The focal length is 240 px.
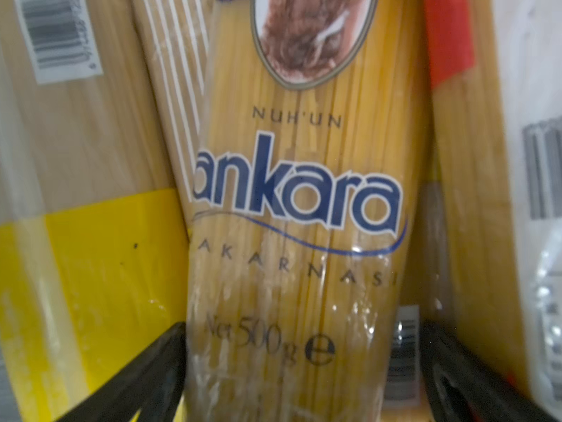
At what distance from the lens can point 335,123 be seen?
65 millimetres

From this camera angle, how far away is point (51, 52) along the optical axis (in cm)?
9.3

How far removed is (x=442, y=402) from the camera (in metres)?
0.075

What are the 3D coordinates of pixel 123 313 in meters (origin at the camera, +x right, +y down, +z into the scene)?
(-0.061, 0.037, 0.099)

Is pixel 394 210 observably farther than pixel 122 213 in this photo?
No

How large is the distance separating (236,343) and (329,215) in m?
0.047

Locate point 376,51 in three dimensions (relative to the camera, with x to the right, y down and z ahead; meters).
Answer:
(0.027, -0.041, 0.062)

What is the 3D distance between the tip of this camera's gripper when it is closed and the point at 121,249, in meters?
0.078

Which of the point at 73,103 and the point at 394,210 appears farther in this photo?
the point at 73,103

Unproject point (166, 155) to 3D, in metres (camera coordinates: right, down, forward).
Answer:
(-0.046, -0.021, 0.099)

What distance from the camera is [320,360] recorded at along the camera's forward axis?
0.071 metres

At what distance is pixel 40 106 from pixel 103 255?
0.056m

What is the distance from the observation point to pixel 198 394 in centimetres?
8.1

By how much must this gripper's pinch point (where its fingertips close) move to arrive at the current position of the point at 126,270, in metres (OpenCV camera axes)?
(-0.068, -0.026, 0.002)

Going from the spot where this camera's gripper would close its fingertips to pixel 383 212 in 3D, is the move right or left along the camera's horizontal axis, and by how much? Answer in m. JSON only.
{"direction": "right", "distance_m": 0.022}

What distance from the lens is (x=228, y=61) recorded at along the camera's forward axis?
0.072m

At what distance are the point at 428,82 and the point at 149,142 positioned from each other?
0.333 feet

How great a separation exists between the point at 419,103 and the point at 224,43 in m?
0.061

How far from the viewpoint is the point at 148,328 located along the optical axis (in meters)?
0.099

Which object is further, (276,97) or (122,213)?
(122,213)

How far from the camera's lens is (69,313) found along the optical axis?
98 millimetres

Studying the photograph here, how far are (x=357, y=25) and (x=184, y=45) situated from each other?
64 millimetres

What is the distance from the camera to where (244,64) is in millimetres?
70
